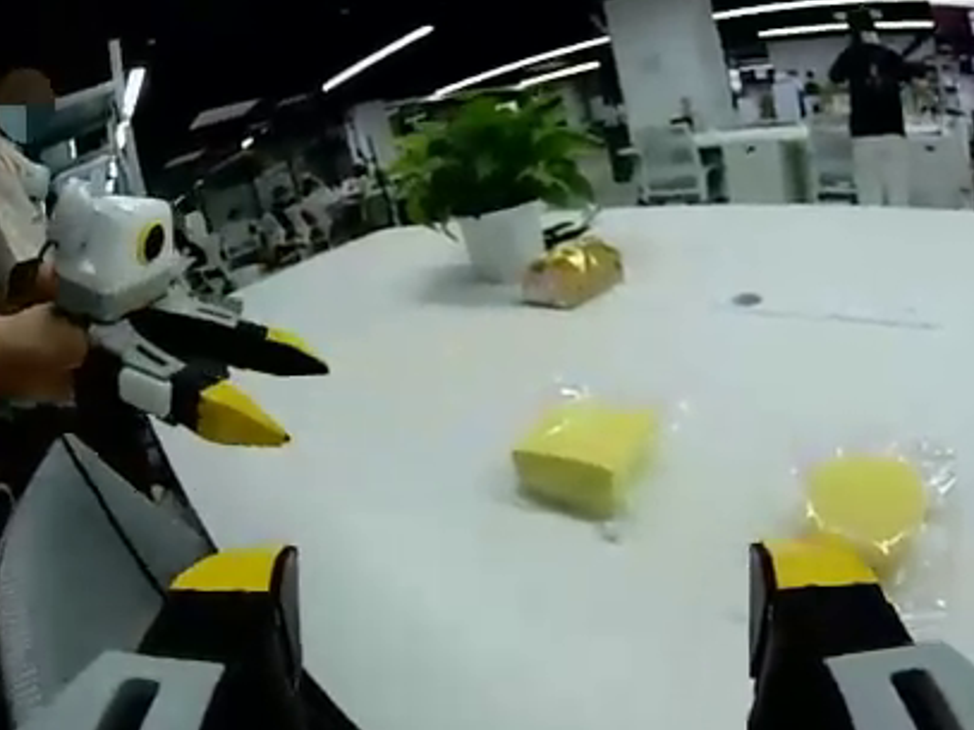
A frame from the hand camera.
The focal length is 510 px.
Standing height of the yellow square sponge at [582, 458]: 0.042 m
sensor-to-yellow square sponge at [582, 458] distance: 0.325 m
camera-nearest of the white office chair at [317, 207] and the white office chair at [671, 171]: the white office chair at [671, 171]
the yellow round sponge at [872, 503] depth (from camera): 0.216 m
